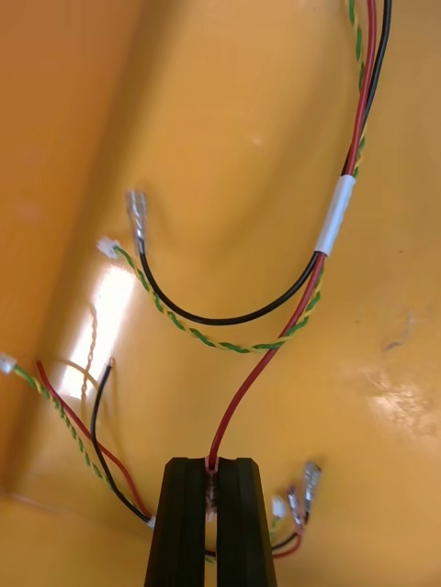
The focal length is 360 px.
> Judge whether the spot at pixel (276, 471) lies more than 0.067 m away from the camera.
yes
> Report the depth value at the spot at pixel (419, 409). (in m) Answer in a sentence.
The range from the camera to the spot at pixel (419, 409) is 0.147 m.
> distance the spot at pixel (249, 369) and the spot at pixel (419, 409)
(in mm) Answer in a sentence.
Measured point to point, the spot at pixel (249, 369) and the spot at pixel (419, 409) are 72 mm apart.
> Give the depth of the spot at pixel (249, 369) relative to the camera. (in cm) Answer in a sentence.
The camera is separated from the spot at pixel (249, 369) by 14.5 cm.
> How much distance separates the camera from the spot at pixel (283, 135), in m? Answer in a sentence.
The camera is separated from the spot at pixel (283, 135) by 0.115 m.
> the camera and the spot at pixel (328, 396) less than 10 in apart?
yes
